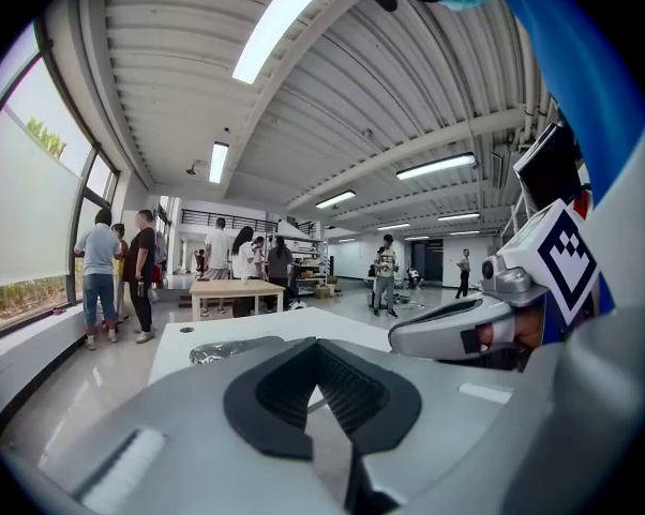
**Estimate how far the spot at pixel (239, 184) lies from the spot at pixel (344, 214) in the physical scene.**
Straight line: 3.48 m.

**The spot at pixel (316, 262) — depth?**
Approximately 5.36 m.

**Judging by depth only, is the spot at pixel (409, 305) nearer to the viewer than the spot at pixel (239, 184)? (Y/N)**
N

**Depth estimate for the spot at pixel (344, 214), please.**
Estimated at 5.55 m.

